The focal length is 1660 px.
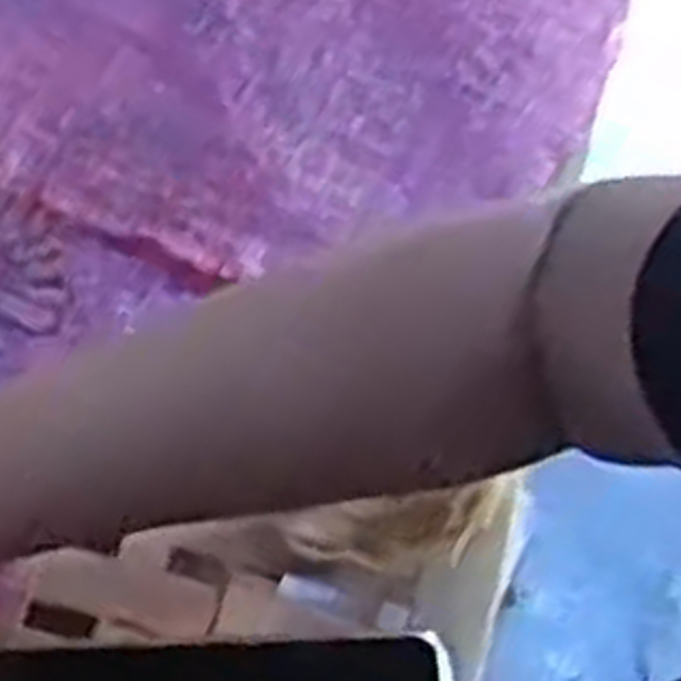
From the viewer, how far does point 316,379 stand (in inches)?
19.25

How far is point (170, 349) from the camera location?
0.480 meters

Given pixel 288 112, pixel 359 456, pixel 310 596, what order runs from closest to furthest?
pixel 359 456, pixel 310 596, pixel 288 112

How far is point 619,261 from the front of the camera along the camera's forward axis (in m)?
0.495

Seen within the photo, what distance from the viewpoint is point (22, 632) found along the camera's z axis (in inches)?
21.39

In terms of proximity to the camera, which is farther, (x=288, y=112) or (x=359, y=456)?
(x=288, y=112)

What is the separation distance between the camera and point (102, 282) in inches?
23.83

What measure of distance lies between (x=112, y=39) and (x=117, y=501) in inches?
9.94

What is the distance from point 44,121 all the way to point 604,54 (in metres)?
0.223

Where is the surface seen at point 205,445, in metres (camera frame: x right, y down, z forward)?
(-0.040, 0.031, 0.484)

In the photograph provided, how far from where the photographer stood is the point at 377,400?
49.5 cm

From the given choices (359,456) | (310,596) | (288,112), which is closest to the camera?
(359,456)

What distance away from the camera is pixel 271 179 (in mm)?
639

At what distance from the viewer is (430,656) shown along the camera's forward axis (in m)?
0.546

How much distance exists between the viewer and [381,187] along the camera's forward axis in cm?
64.1

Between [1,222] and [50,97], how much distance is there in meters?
0.064

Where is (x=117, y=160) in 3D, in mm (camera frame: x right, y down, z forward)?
(-85, -69, 633)

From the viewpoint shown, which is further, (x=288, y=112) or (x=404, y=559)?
(x=288, y=112)

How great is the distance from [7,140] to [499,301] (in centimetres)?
23.2

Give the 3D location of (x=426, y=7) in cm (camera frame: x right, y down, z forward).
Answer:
(3.4, -13.4, 68.0)

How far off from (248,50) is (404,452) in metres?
0.228

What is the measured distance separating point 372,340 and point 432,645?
0.118m
